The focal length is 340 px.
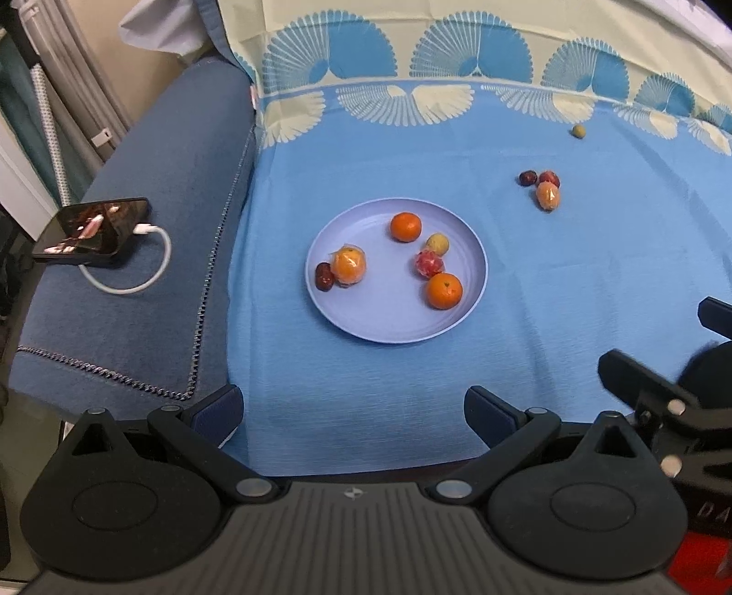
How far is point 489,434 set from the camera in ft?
0.364

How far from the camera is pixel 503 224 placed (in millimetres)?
404

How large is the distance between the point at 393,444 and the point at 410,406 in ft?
0.129

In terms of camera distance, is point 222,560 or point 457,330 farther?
point 457,330

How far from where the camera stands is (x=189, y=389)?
277 millimetres

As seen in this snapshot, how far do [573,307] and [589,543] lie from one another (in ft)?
1.188

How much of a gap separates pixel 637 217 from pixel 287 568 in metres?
0.582

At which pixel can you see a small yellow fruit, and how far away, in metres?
[438,244], 0.373 metres

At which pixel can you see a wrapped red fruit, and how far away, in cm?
(429, 264), 35.5 cm

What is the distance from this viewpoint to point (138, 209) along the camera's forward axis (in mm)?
264

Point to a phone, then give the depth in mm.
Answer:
(92, 231), 252 mm

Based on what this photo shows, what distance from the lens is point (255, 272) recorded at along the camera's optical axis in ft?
1.327

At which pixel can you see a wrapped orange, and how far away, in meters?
[349, 266], 0.357 meters

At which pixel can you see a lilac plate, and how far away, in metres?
[389, 321], 0.353 metres

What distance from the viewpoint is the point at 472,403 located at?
128 millimetres

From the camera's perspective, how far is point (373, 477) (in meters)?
0.285

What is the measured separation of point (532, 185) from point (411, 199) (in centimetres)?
19.9

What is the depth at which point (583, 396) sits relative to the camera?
28.2cm

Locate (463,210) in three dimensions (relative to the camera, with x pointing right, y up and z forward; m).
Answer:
(0.141, 0.128, 0.424)

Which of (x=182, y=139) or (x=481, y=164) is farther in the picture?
(x=481, y=164)

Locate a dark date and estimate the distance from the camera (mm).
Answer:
(324, 277), 367 mm

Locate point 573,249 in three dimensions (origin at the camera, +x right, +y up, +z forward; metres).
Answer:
(0.278, 0.074, 0.370)

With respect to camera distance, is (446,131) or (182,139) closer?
(182,139)
